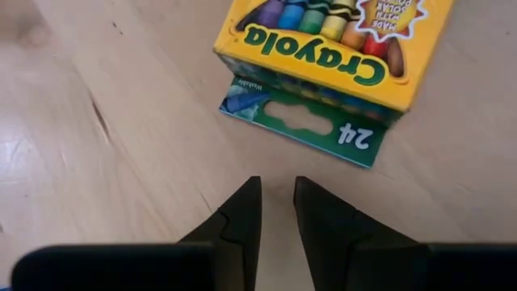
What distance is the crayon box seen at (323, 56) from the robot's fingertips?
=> Close to 56 millimetres.
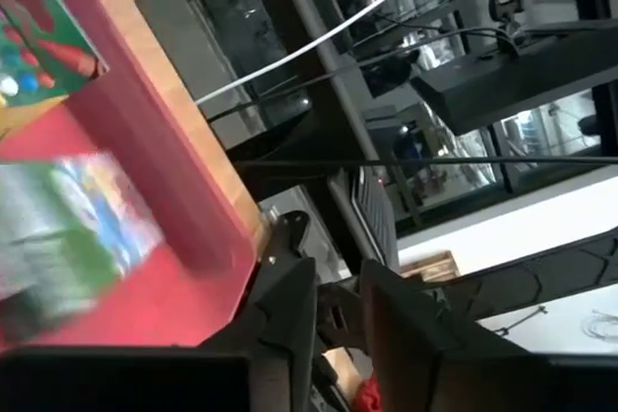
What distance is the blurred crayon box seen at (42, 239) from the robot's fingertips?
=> Close to 150 millimetres.
